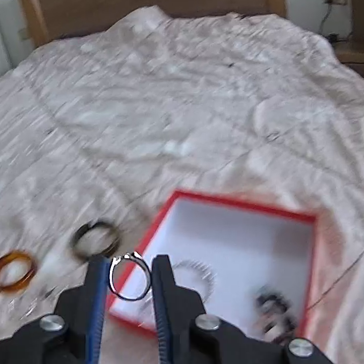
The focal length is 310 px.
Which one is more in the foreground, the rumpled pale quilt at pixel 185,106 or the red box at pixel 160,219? red box
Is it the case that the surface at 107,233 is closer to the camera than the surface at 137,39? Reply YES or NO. YES
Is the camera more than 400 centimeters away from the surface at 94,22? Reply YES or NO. NO
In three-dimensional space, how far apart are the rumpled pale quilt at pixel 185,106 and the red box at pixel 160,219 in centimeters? 42.8
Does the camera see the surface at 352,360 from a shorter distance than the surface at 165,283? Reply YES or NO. NO
